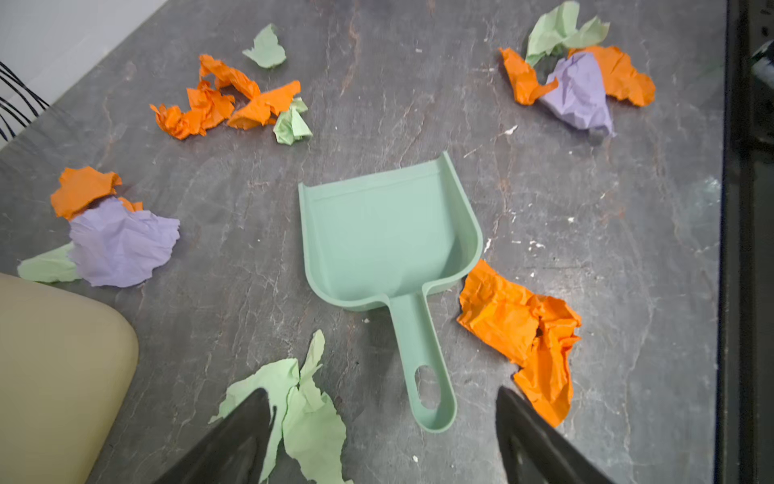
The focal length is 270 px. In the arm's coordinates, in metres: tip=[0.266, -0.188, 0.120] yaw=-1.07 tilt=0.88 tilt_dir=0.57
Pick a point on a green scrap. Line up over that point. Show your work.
Green scrap: at (309, 410)
Where the gripper would land: (393, 387)
Error right in the picture: about -0.060 m
Error up in the picture: about -0.014 m
Picture right, in the arm's axes = (cos(yaw), sin(yaw)) = (cos(-1.07), sin(-1.07)) = (0.480, -0.877)
Picture up, in the arm's axes = (-sin(yaw), cos(yaw)) = (0.877, 0.480)
Move = error right * picture right + error up * picture up = -0.060 * (0.480, -0.877) + (-0.014) * (0.877, 0.480) = (-0.041, 0.046) m
Goal = tip + move = (0.266, -0.188) + (-0.041, 0.046) = (0.225, -0.142) m
Distance to move = sqrt((-0.041)^2 + 0.046^2) = 0.062 m
Already lined up (within 0.02 m)? 0.062 >= 0.02, so no
